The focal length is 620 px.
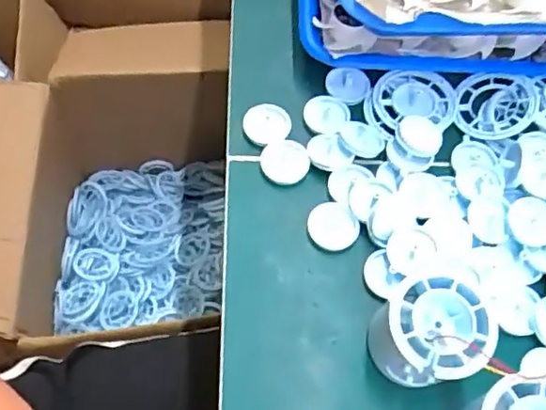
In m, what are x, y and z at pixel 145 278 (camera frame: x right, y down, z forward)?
(-0.189, 0.109, 0.918)

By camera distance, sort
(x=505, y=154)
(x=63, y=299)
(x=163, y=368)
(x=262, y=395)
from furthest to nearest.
(x=63, y=299), (x=163, y=368), (x=505, y=154), (x=262, y=395)

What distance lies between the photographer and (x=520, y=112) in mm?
419

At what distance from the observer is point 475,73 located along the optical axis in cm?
42.8

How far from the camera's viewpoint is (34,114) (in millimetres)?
824

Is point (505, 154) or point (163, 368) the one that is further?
point (163, 368)

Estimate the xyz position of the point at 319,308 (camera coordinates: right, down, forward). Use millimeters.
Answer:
(27, 61, 364)

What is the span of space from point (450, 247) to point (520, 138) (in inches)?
3.65

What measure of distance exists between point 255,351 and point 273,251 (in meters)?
0.064

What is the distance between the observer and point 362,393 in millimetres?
343

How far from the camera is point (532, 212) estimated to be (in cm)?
37.9

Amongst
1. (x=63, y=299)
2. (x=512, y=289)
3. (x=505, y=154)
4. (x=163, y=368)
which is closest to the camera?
(x=512, y=289)

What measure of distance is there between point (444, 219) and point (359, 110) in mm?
102

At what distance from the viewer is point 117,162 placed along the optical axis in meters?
0.988

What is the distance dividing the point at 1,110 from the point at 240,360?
0.625 meters

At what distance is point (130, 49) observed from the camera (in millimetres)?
971

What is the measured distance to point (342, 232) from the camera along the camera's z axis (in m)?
0.383

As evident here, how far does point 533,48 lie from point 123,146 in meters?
0.665

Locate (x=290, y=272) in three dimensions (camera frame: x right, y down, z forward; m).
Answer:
(0.011, 0.040, 0.372)

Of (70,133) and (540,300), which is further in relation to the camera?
(70,133)

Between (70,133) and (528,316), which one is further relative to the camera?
(70,133)

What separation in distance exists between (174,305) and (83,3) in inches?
21.03

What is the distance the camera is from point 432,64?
0.423 metres
